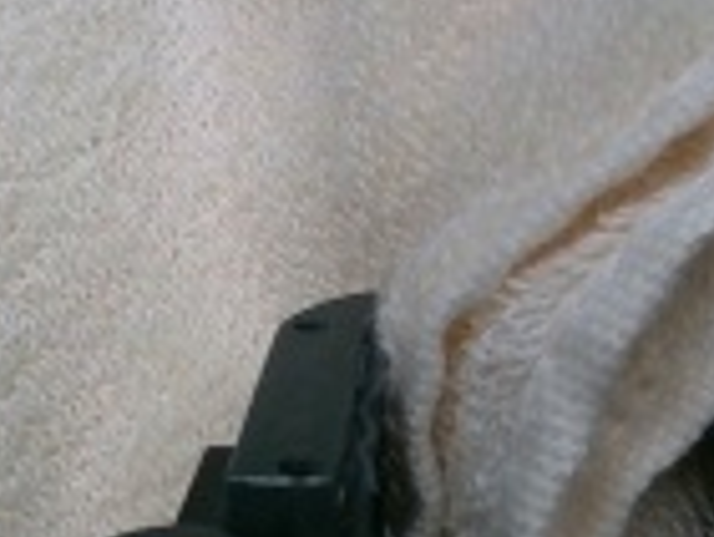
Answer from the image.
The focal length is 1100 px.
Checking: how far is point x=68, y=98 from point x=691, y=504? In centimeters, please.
About 8.7 centimetres.

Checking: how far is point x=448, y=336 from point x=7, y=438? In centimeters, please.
About 5.8 centimetres.

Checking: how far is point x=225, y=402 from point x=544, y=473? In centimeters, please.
About 5.1 centimetres.

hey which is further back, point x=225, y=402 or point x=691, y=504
The farther one is point x=225, y=402.

